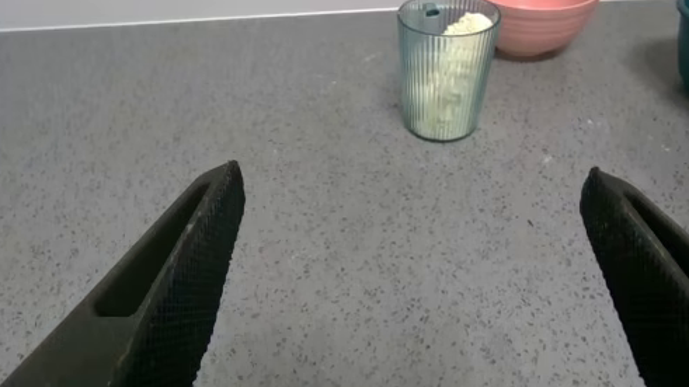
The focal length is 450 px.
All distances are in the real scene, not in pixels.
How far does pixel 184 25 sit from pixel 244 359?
52.7cm

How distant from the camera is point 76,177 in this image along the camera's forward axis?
1.413ft

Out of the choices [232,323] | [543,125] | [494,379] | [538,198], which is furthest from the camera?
[543,125]

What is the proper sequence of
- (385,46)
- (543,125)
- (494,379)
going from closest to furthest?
(494,379) < (543,125) < (385,46)

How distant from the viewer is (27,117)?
0.51 m

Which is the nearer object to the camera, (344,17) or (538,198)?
(538,198)

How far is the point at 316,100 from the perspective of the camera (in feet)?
1.60

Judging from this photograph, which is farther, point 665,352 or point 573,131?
point 573,131

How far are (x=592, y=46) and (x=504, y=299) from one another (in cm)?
38.1

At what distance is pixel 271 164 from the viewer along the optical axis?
41.8cm

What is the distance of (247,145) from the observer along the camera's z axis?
44.2cm

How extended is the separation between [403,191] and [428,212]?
31 mm

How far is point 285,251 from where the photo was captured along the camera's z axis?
34.3 centimetres

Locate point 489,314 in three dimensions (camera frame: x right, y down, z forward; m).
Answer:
(0.095, 0.079, 0.290)

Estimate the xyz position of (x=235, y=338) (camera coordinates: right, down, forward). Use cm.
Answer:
(-7.0, 9.4, 29.5)

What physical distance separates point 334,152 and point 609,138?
0.835 feet

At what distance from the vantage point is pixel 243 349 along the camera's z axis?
28.9cm

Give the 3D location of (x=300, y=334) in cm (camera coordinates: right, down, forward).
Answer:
(-2.7, 9.1, 29.3)

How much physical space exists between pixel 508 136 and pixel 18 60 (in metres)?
0.62

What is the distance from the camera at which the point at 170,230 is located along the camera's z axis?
0.10 m

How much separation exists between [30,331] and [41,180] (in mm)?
171

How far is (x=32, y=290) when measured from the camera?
33.9 centimetres

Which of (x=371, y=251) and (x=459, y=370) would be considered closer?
(x=459, y=370)
